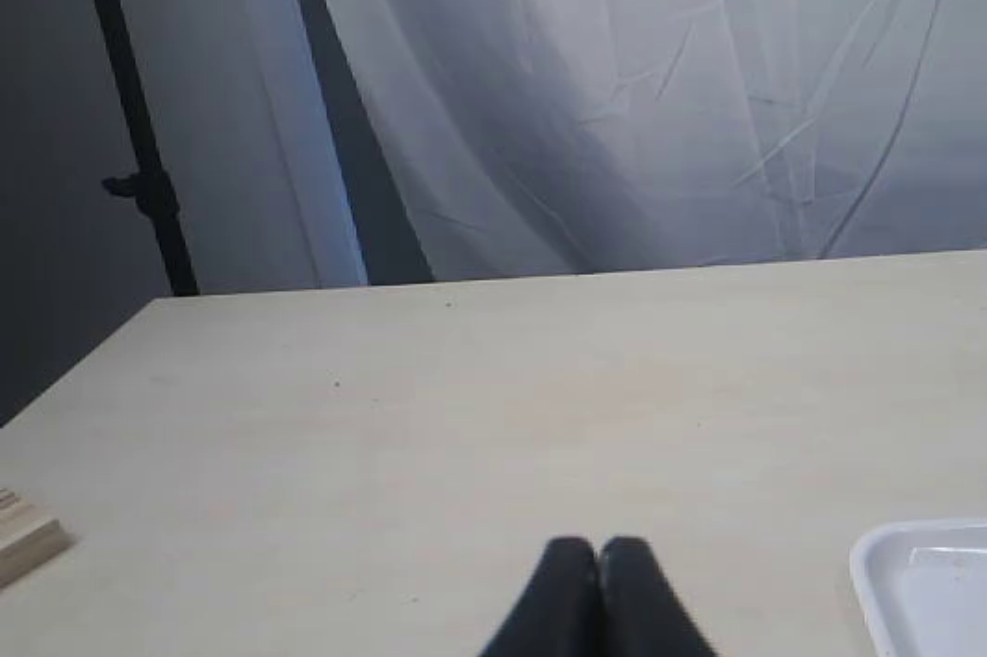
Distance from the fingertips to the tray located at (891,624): 10 inches.
